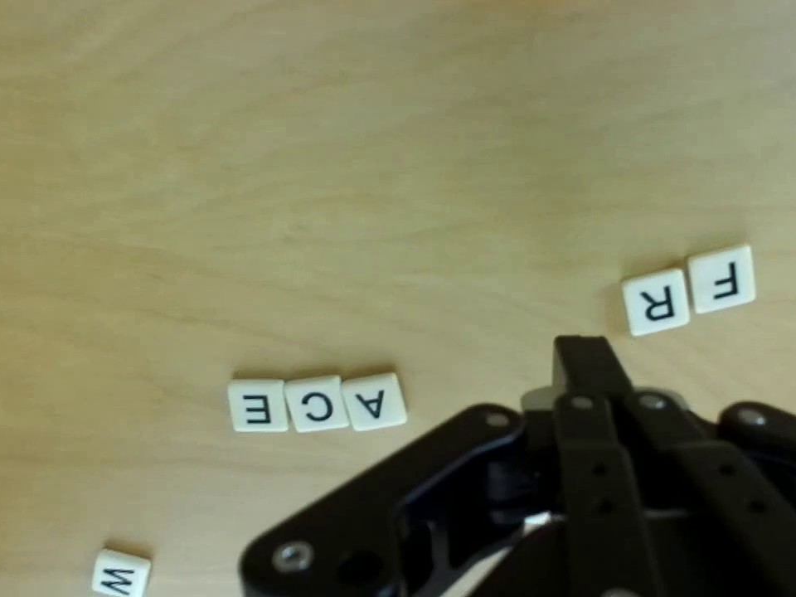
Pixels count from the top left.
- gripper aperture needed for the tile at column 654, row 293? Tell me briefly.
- Close to 2 centimeters.
